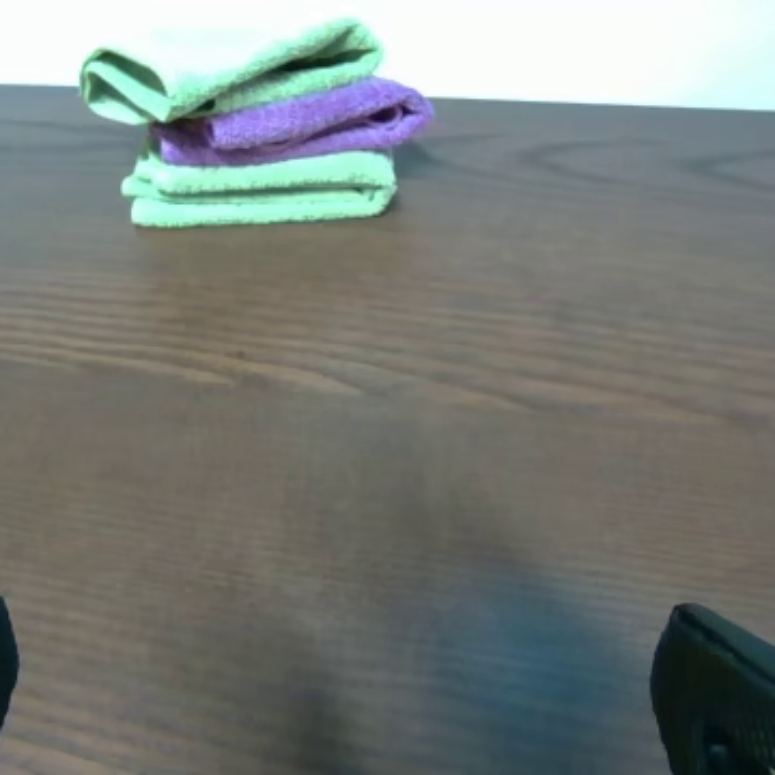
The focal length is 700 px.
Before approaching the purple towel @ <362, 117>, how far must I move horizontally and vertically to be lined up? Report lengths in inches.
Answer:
right 0.8 and up 1.3
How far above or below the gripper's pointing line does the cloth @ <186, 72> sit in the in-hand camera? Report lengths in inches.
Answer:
up 2.4
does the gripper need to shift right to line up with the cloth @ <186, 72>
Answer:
Nope.
